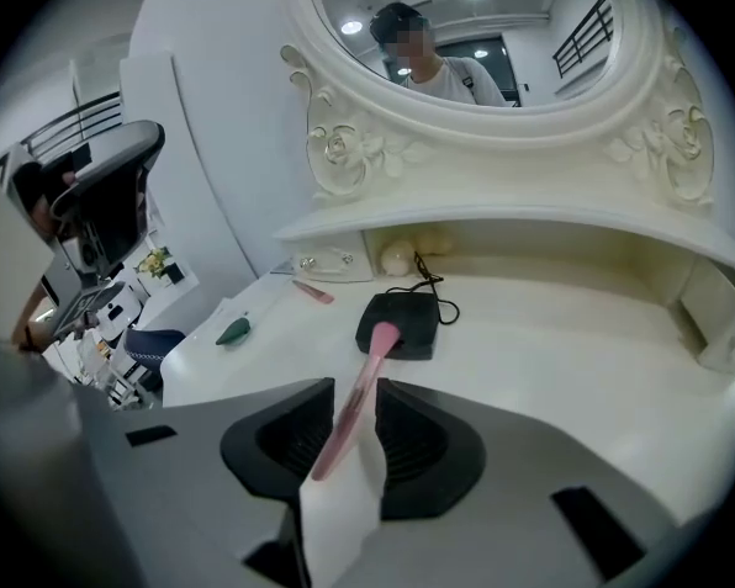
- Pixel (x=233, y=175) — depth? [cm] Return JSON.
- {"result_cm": 49.6}
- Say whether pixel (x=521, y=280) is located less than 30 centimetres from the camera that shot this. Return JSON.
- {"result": true}
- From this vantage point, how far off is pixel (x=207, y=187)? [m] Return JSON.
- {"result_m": 0.587}
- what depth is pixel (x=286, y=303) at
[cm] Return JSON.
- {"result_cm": 27.1}
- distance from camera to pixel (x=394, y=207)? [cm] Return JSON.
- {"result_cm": 20.9}
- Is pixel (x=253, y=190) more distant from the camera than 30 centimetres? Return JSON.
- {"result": true}
